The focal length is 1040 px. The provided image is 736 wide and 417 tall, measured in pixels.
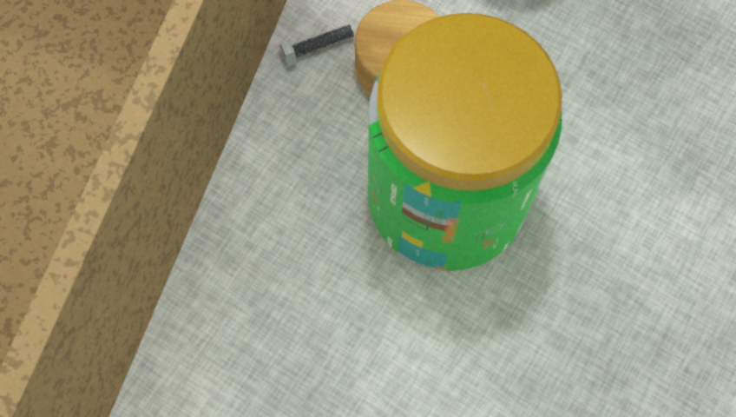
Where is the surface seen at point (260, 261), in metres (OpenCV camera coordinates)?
(-0.054, 0.027, 0.521)

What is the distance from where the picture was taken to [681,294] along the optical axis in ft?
1.696

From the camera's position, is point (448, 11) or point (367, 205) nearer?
point (367, 205)

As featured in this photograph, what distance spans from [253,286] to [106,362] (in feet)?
0.282

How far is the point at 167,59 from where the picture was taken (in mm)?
425

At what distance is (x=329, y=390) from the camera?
500 mm

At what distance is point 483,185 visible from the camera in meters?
0.413

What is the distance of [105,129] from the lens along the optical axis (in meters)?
0.542

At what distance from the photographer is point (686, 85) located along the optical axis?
0.556 m

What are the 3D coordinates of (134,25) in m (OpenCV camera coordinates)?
(-0.127, -0.099, 0.563)

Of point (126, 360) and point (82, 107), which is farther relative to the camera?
point (82, 107)

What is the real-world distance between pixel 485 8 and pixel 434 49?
15.9cm

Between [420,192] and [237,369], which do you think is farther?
[237,369]

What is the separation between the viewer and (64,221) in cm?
52.5

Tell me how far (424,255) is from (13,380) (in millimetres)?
201

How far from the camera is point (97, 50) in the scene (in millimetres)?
558

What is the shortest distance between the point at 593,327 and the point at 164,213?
21.5 centimetres
